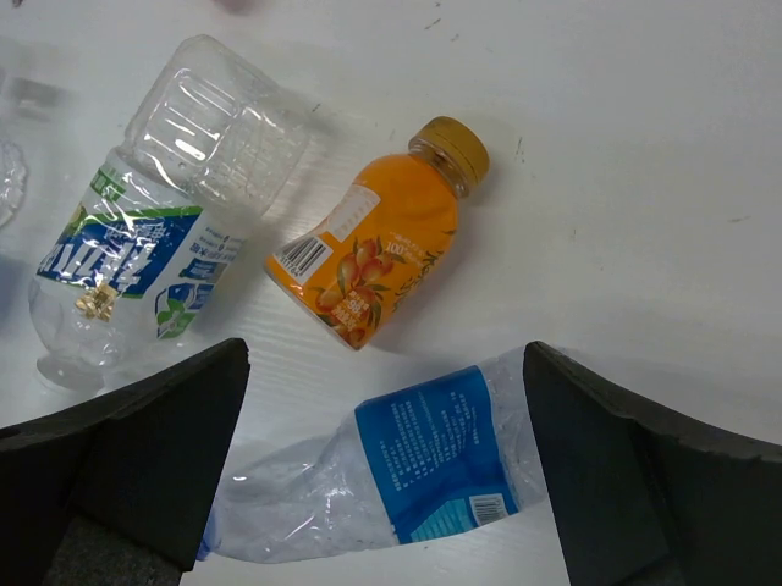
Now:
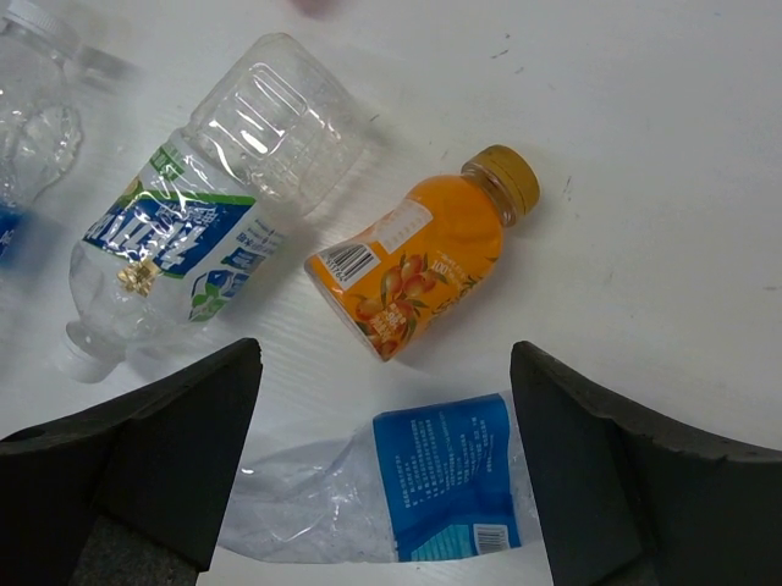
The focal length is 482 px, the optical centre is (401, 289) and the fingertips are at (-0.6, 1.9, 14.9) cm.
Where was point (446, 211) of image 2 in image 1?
[393, 191]
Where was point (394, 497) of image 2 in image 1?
[383, 482]
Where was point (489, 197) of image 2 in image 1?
[438, 170]
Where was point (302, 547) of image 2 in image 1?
[300, 544]
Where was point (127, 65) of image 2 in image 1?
[60, 91]
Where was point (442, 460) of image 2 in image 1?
[427, 439]
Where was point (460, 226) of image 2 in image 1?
[410, 204]
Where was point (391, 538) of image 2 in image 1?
[387, 523]
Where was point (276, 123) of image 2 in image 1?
[210, 128]
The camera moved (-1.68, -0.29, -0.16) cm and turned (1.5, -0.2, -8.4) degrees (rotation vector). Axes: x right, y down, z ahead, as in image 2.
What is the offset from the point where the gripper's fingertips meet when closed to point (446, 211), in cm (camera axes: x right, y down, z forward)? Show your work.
Match in image 1: (393, 191)
Lens distortion: small
With the camera's turn undone = (393, 191) rotated by (-1.5, 0.2, 8.4) degrees = (408, 204)
Disparity in x = 408 - 446 = -38 px
Pixels from centre = 408 - 401 = 7 px
Depth = (focal length * move right - pixels from centre * move ahead) / disparity = (482 * (-1.68) - 7 * (-0.16)) / (-38) = (-809.76 - (-1.12)) / (-38) = -808.64 / (-38) = 21.3 cm
Right of the camera = (x - centre x) * depth / focal length = (446 - 401) * 21.3 / 482 = 2.0 cm
Down from the camera = (y - centre y) * depth / focal length = (211 - 289) * 21.3 / 482 = -3.4 cm
Offset = (right, down, depth) - fingertips = (2.0, -3.4, 21.3) - (-0.6, 1.9, 14.9) = (2.6, -5.3, 6.4) cm
Would the fingertips close on that exact spot? no
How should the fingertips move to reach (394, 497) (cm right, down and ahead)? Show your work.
Match in image 1: (383, 482)
Lens distortion: small
With the camera's turn undone = (383, 482) rotated by (-1.5, 0.2, 8.4) degrees = (355, 492)
Disparity in x = 355 - 394 = -39 px
Pixels from centre = 355 - 401 = -46 px
Depth = (focal length * move right - pixels from centre * move ahead) / disparity = (482 * (-1.68) - (-46) * (-0.16)) / (-39) = (-809.76 - 7.36) / (-39) = -817.12 / (-39) = 21.0 cm
Right of the camera = (x - centre x) * depth / focal length = (394 - 401) * 21.0 / 482 = -0.3 cm
Down from the camera = (y - centre y) * depth / focal length = (497 - 289) * 21.0 / 482 = 9.1 cm
Offset = (right, down, depth) - fingertips = (-0.3, 9.1, 21.0) - (-0.6, 1.9, 14.9) = (0.3, 7.2, 6.1) cm
Would the fingertips close on that exact spot? no
